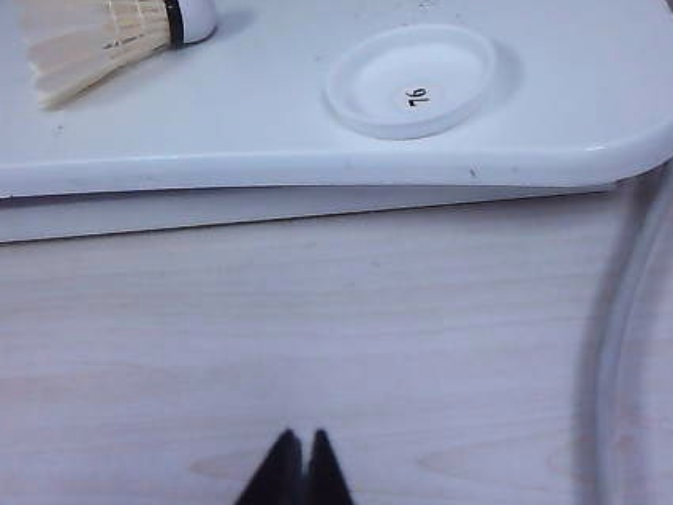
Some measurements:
How far away along the pointing direction is the cream-white feather badminton at pixel (100, 24) from the gripper fingertips (millimetres)? Tell me briefly.
=> 241 millimetres ahead.
find the forward offset of the shallow round white plastic disc at pixel (414, 78) from the fingertips along the gripper's axis
(in millimetres) Tell me briefly.
=> Approximately 207 millimetres.
how far left-right is the shallow round white plastic disc at pixel (414, 78) relative to the hand
(in millimetres) Tell me briefly.
=> 20 millimetres to the right.
